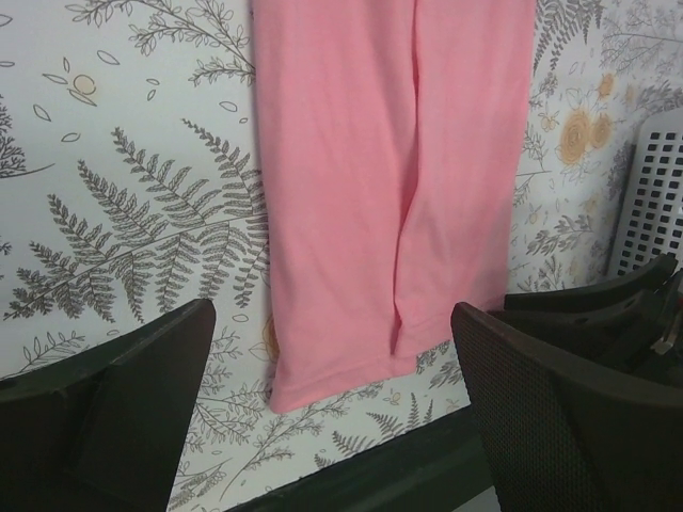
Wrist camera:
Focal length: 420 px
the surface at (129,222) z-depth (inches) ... 7.3
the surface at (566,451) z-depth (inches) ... 3.0
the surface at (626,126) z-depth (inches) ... 15.5
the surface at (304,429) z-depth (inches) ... 10.9
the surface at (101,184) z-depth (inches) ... 6.9
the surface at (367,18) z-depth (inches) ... 8.7
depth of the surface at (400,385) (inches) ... 12.5
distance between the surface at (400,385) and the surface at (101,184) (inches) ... 9.5
